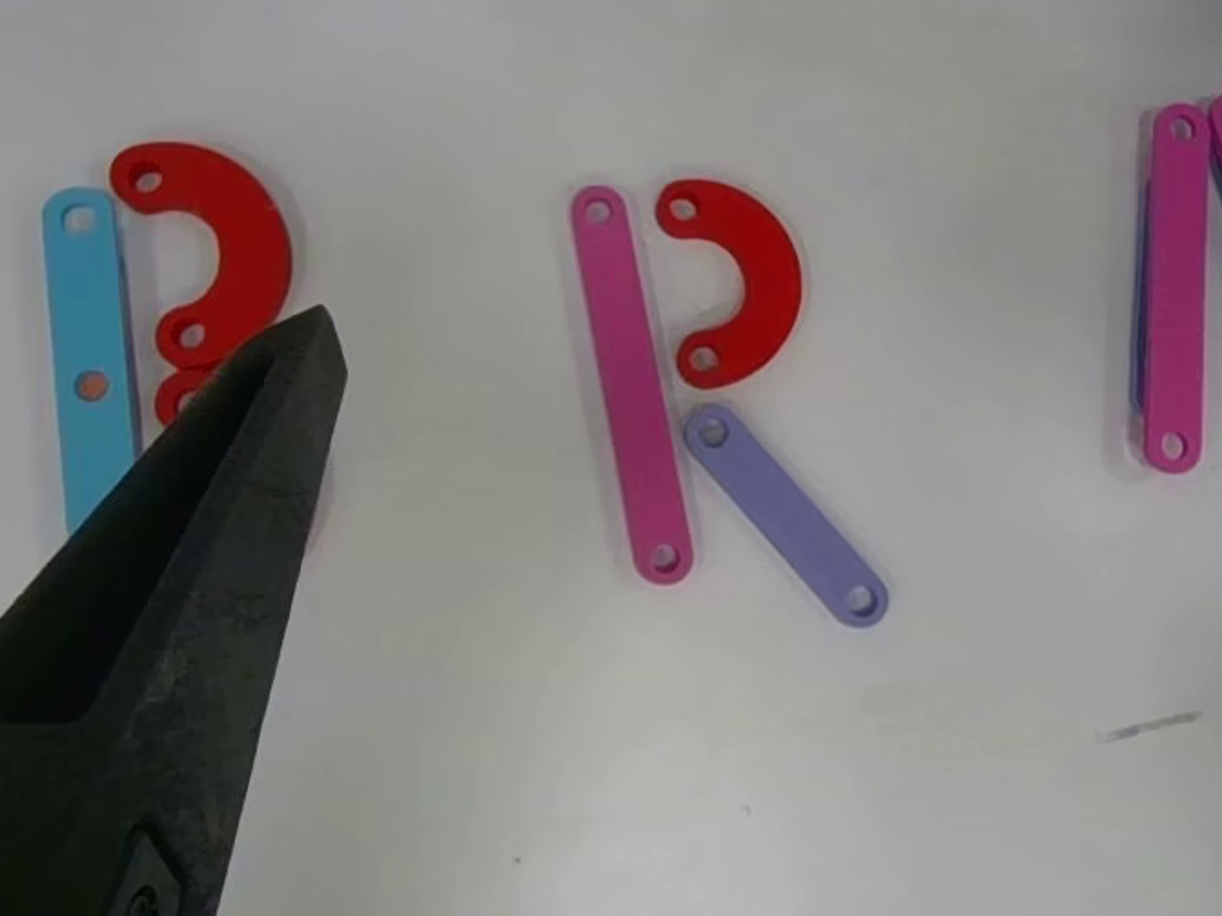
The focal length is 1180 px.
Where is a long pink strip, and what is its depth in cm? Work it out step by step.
Position in the image: (1171, 363)
Endpoints: (1169, 472), (1177, 104)
Span in pixels = sqrt((1177 - 1169)^2 + (472 - 104)^2) = 368 px
Physical span: about 13.2 cm
Depth = focal length * physical span / span in pixels = 1180 * 13.2 / 368 = 42.3 cm
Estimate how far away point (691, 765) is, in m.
0.360
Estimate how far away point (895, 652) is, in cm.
37.6
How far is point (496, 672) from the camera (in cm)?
35.6
